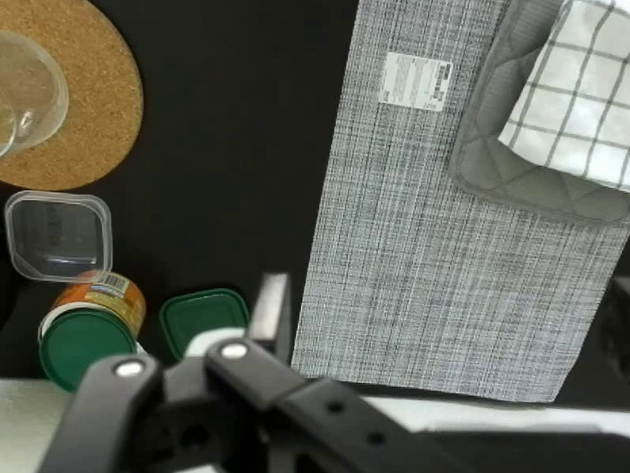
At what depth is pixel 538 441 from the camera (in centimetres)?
9.3

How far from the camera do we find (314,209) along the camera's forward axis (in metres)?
0.57

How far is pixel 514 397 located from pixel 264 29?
509 mm

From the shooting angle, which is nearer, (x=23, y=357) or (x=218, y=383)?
(x=218, y=383)

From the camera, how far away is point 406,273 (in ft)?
2.01

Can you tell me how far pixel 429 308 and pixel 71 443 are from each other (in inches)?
22.40

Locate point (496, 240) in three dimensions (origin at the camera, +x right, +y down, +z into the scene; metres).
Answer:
(0.189, 0.005, 0.600)

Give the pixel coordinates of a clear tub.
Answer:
(59,236)

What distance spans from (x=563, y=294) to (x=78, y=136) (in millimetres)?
519

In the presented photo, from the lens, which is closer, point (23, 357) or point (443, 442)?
point (443, 442)

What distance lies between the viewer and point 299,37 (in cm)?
49.8

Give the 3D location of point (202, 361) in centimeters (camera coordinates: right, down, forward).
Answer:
(-2.2, 2.4, 11.5)

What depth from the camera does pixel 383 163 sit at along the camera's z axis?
1.817ft

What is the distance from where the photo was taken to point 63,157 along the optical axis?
1.727 feet

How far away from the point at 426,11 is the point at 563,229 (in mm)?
268

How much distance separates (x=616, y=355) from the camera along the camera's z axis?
14.9cm

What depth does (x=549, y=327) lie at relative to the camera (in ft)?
2.14

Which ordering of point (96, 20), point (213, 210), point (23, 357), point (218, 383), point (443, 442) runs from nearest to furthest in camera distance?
point (443, 442) → point (218, 383) → point (96, 20) → point (213, 210) → point (23, 357)
